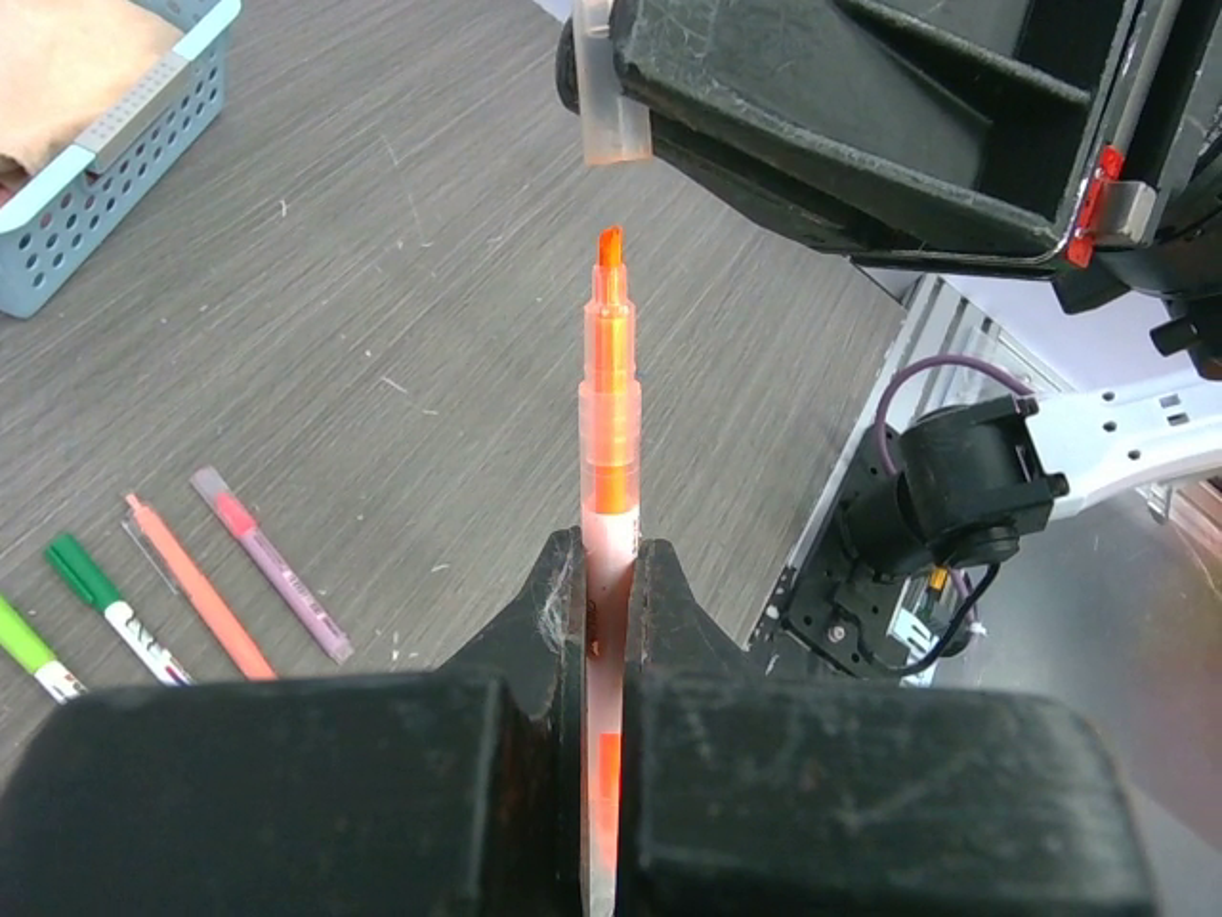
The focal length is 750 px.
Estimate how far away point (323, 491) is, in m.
0.400
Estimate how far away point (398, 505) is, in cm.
41.3
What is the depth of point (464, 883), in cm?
3.4
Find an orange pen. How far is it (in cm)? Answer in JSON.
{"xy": [205, 600], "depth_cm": 34.9}
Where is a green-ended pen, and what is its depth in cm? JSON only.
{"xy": [23, 644], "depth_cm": 31.3}
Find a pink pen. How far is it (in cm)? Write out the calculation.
Position in the image: (214, 491)
Endpoints: (199, 472), (346, 655)
Span in pixels = sqrt((346 - 199)^2 + (655 - 472)^2) = 235 px
Real span: about 11.8 cm
Depth = focal length * real span / span in pixels = 750 * 11.8 / 235 = 37.7 cm
